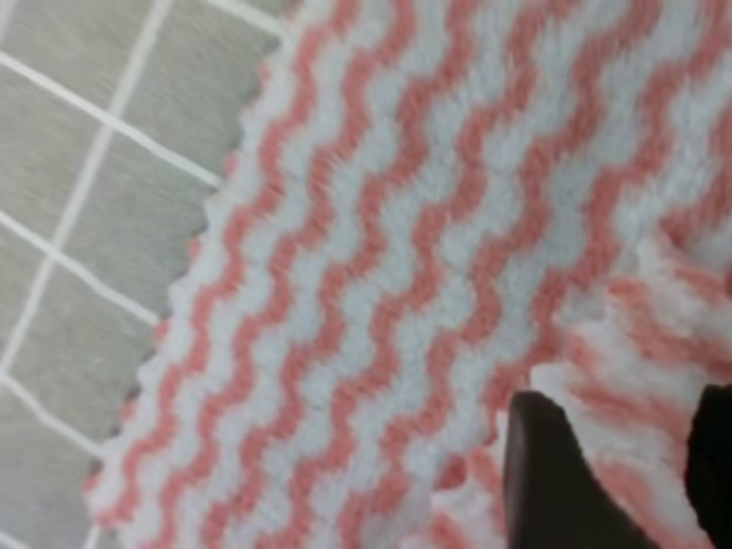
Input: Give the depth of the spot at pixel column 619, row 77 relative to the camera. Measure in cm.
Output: Maybe 13.6 cm.
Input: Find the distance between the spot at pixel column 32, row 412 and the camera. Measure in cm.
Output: It's roughly 19.3 cm from the lens.
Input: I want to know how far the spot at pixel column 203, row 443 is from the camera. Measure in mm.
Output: 171 mm, roughly.
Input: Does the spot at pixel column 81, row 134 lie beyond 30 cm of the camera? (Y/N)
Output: N
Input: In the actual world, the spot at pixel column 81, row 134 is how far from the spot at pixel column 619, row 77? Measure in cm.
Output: It comes to 13.3 cm.
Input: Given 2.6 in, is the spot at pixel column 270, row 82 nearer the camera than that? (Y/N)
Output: N
